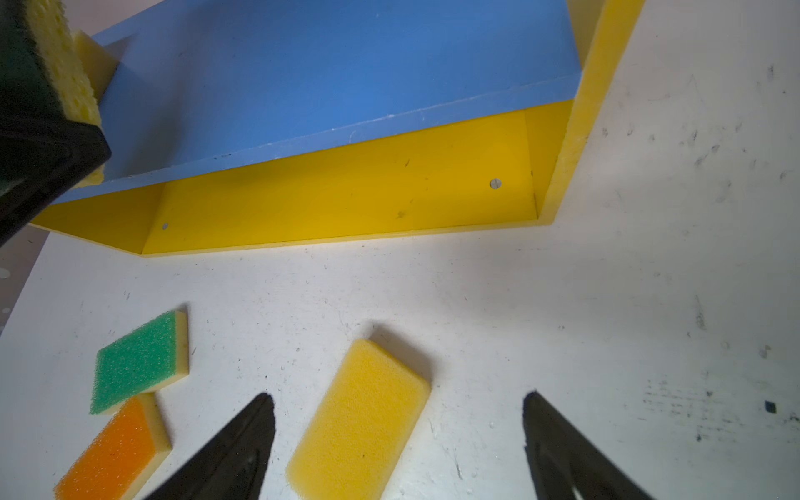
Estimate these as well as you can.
Zoomed in at the bottom of this image and scrolling up, which of the yellow sponge seen at (351,446) or the green-topped sponge seen at (146,360) comes into view first? -> the yellow sponge
For someone opposite the camera, to bring the yellow sponge seen at (351,446) closer to the green-topped sponge seen at (146,360), should I say move it to your right or left? -> right
As seen from the camera, a string stretched from the gripper to the green-topped sponge seen at (146,360) would run in which direction, right or left? -> left
